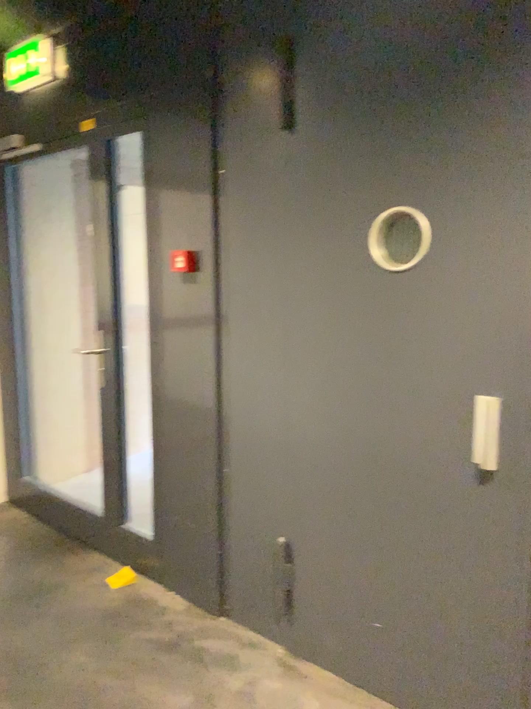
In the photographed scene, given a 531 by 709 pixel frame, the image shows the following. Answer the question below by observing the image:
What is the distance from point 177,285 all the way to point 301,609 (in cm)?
135

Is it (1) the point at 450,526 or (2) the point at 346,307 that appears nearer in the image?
(1) the point at 450,526

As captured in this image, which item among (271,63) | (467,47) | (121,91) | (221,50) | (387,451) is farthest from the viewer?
(121,91)

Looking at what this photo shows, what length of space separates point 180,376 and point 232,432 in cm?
34

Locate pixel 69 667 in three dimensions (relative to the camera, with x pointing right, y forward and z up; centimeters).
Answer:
(-73, 218, -117)

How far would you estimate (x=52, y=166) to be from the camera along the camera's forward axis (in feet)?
12.3

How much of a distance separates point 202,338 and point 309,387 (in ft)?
1.89

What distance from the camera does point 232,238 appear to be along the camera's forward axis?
225 centimetres

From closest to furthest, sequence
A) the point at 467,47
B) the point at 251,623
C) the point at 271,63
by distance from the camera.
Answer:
the point at 467,47 < the point at 271,63 < the point at 251,623

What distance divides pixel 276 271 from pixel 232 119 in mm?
603

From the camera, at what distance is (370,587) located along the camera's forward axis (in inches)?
78.8

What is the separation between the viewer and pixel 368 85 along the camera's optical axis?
1.82 meters

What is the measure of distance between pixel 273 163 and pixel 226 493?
1305mm

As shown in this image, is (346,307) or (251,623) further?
(251,623)

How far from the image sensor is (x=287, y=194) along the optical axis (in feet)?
6.77

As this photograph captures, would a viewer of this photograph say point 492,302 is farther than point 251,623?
No

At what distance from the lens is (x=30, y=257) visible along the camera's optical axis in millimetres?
3787

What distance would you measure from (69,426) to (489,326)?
10.0 feet

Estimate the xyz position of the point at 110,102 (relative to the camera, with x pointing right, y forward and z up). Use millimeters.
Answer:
(-692, 2615, 1108)

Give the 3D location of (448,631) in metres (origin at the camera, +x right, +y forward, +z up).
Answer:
(0.56, 1.83, -0.86)

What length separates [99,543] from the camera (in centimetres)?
305

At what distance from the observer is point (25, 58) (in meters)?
2.91

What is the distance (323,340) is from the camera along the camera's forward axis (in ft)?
6.65
